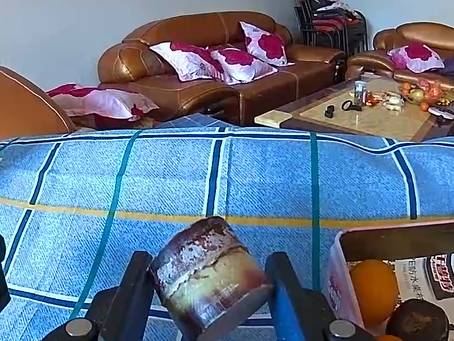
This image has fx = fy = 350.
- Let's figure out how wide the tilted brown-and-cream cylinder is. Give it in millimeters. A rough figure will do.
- 30 mm.
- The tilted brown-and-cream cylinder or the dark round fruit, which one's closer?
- The tilted brown-and-cream cylinder.
